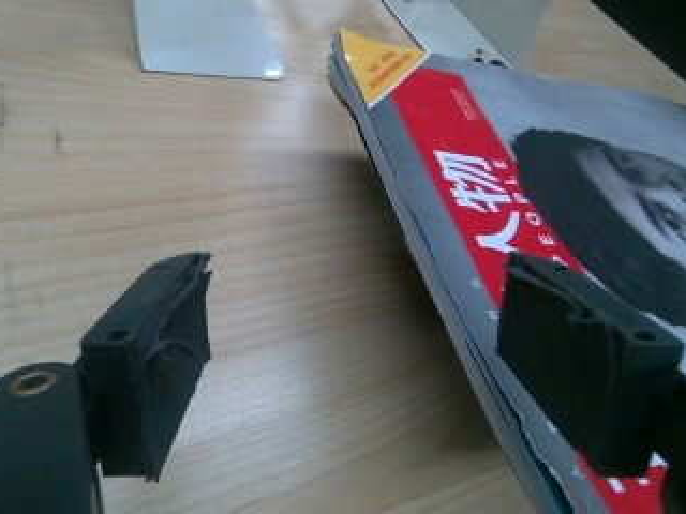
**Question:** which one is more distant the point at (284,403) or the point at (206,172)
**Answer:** point at (206,172)

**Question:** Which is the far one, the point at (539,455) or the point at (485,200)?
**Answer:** point at (485,200)

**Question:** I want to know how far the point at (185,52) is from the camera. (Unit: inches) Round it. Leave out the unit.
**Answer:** 10

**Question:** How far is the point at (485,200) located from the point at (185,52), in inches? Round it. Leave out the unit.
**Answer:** 7

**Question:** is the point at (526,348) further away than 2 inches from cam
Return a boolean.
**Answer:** true

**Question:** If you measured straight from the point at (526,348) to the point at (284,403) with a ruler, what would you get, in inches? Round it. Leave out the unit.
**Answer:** 4

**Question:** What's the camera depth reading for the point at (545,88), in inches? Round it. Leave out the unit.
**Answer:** 10

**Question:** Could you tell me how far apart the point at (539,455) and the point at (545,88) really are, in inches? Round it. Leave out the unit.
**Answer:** 8

